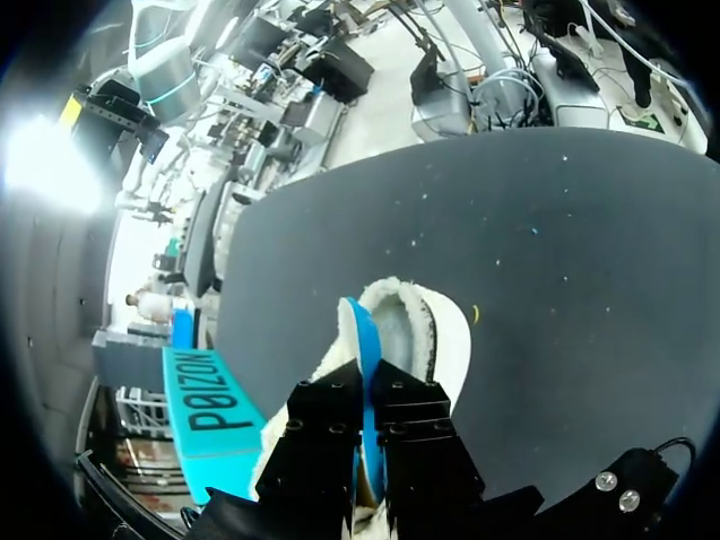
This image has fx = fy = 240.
Question: How much is the distance from the blue strip at (364, 336) to the shoe at (415, 327) (cm)? Roughly is fine. Number only.
Answer: 3

Question: 30 cm — is the shoe at (415, 327) closer than that to the camera?
Answer: Yes

Question: does the camera sit more than 24 cm from the blue strip at (364, 336)
Answer: No

Question: the depth at the point at (564, 350) (cm)? Roughly is fine. Number only.
Answer: 10

Question: Find the real distance, not the image one, between the point at (214, 379) and the point at (253, 101). Measure in cm. Roughly is fine. Number only.
Answer: 203

Question: I need to know which of the point at (253, 406) and the point at (510, 314) is farther from the camera.
Answer: point at (253, 406)

